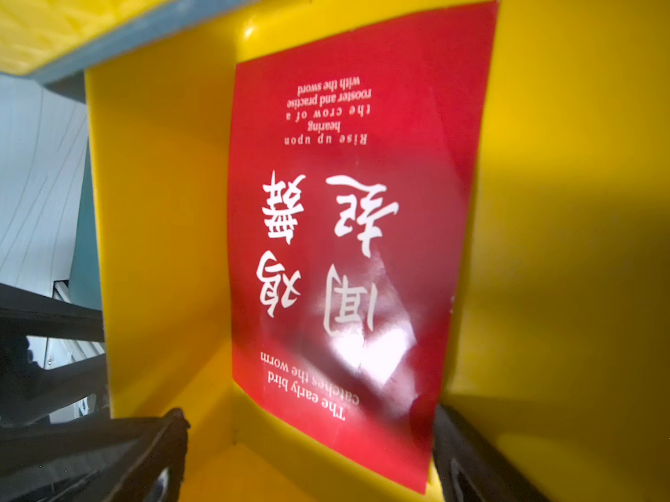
How long is it, the red postcard? [cm] A rough figure will do. Spell it out.

fourteen centimetres

